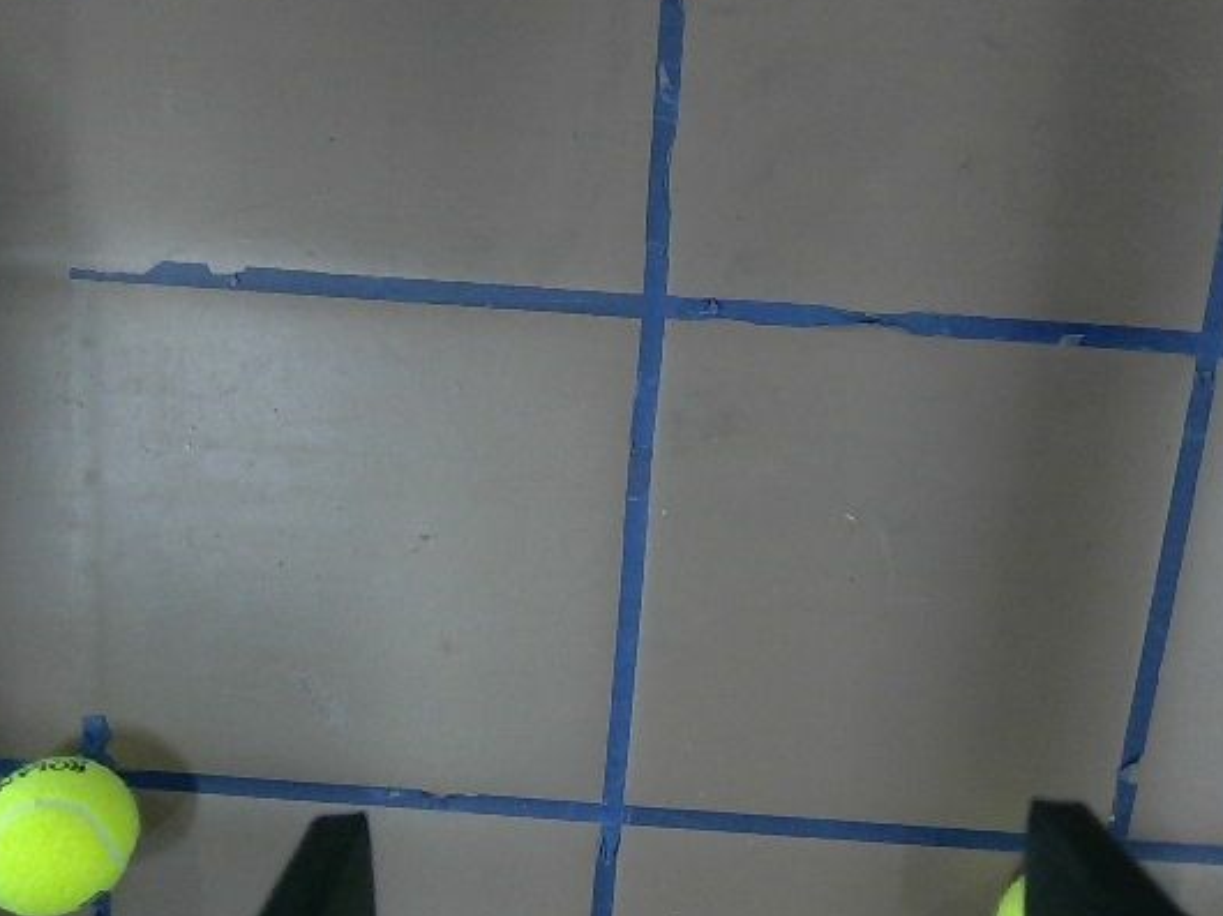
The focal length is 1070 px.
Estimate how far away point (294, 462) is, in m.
0.473
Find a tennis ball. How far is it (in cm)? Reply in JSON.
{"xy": [49, 838], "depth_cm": 45.1}
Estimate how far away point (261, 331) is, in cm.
46.1
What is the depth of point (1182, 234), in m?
0.445
